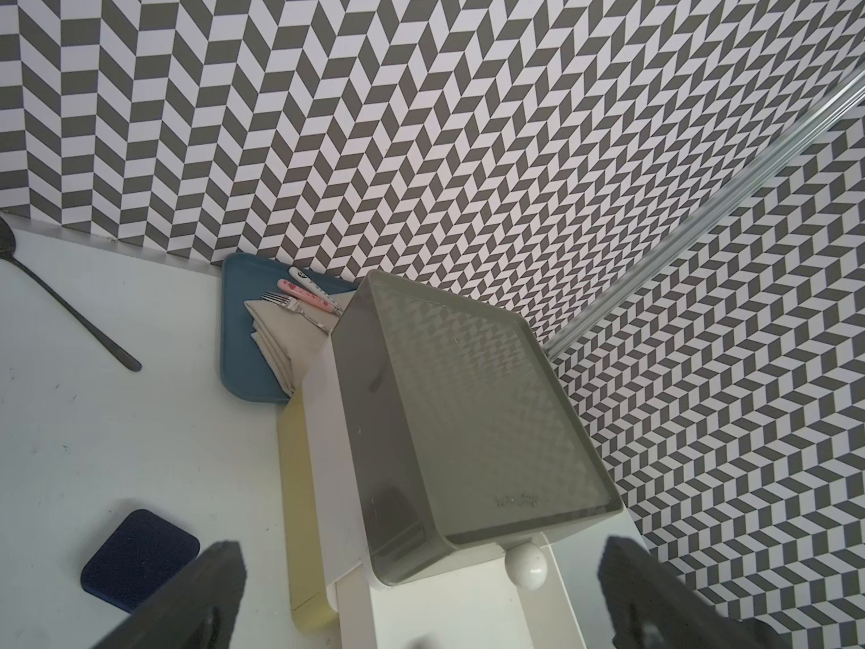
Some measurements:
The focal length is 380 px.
approach-axis distance from fingertips to the dark blue tray @ 246,346: 32.3 cm
gripper lateral delta to the dark blue tray @ 246,346: 18.0 cm to the left
